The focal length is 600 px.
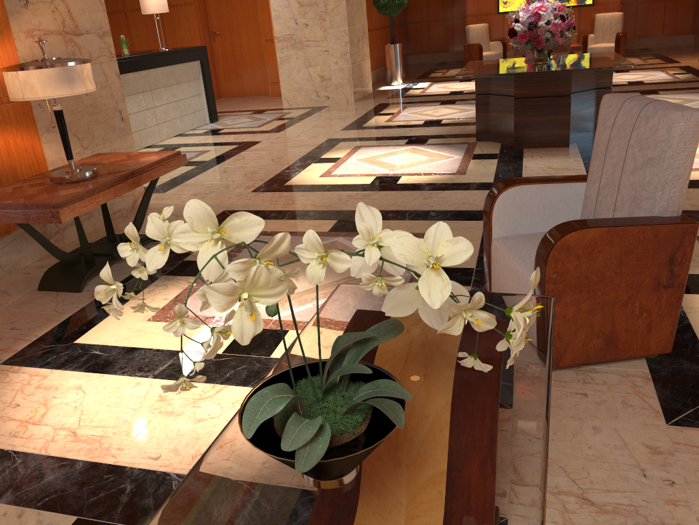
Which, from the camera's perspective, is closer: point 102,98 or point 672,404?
point 672,404

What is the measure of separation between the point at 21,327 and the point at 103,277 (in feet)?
8.16

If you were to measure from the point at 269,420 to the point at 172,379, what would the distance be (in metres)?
1.44

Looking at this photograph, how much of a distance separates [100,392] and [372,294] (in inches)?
50.8

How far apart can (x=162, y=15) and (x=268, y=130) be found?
17.8 feet

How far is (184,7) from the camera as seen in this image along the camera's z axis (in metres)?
11.8

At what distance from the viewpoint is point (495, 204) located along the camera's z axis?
274 cm

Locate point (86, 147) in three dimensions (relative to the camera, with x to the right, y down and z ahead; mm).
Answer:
(-1991, -687, 4577)

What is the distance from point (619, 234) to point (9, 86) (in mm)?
3089

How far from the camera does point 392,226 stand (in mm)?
4134

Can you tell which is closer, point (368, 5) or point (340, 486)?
point (340, 486)

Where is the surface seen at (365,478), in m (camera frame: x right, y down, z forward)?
(0.03, 0.48, 1.22)

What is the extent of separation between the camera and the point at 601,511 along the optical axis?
5.59 ft

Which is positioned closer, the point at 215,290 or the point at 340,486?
the point at 215,290

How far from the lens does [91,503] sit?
75.3 inches

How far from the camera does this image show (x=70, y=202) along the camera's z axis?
319cm

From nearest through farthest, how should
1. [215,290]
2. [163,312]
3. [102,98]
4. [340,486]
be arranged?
[215,290]
[340,486]
[163,312]
[102,98]

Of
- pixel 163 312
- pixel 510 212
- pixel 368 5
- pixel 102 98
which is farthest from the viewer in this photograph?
pixel 368 5

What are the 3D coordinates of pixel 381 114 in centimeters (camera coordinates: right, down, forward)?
(46, -179, 878)

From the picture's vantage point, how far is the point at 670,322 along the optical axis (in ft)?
7.52

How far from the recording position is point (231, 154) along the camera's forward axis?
22.8 ft

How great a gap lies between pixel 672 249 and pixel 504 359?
101cm

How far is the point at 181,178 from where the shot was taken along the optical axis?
6047mm
